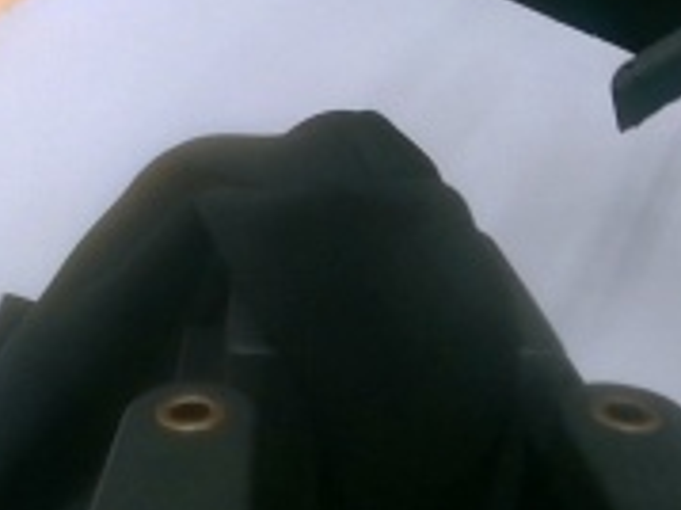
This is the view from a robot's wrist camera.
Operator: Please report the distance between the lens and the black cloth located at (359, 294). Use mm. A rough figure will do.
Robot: 86 mm
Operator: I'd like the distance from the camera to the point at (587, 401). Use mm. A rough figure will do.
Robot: 76 mm
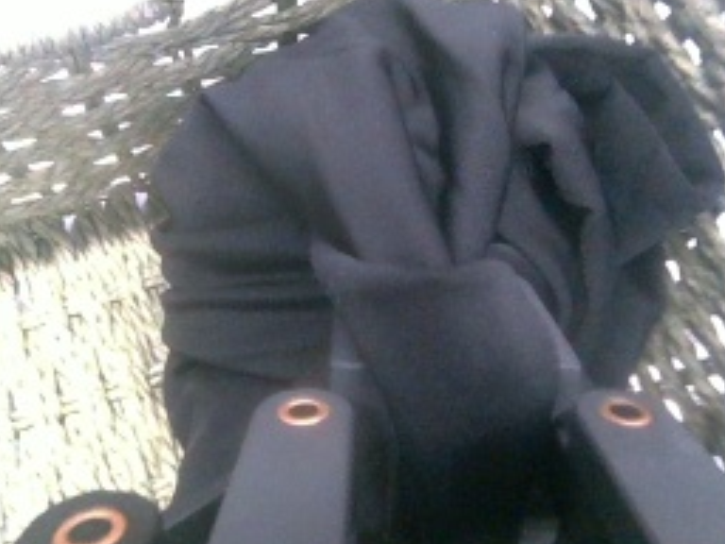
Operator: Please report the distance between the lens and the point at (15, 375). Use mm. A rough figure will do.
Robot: 170 mm
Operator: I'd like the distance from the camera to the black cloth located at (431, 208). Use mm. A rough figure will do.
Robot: 90 mm
